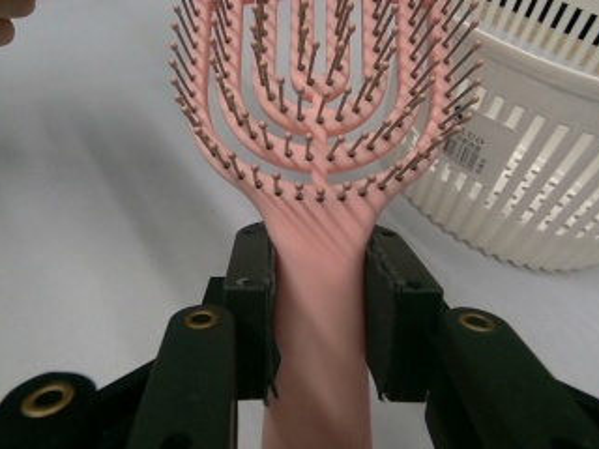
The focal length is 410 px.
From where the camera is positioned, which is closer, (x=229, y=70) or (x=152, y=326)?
(x=229, y=70)

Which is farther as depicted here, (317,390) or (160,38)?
(160,38)

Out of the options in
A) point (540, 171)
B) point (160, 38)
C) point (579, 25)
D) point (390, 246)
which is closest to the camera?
point (390, 246)

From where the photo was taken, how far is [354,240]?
3.26 inches

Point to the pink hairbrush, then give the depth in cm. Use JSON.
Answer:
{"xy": [319, 120], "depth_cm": 7.8}

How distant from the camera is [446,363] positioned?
0.064m

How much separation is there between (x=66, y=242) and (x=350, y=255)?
0.181 m

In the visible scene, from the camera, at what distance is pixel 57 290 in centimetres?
18.7

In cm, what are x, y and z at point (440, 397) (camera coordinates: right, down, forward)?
(2.3, 2.9, 6.9)

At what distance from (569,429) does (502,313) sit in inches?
6.25

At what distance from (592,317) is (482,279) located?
0.049 meters

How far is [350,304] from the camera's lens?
8.4cm

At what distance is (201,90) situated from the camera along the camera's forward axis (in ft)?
0.255

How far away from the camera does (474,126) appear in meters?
0.170

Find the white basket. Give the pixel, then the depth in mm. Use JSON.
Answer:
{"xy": [569, 159], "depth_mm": 158}

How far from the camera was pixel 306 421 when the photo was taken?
0.274 ft

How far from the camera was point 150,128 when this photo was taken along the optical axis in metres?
0.269

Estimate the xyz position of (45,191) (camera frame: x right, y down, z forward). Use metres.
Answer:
(-0.148, -0.019, 0.228)

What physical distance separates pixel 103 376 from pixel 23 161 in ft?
0.521
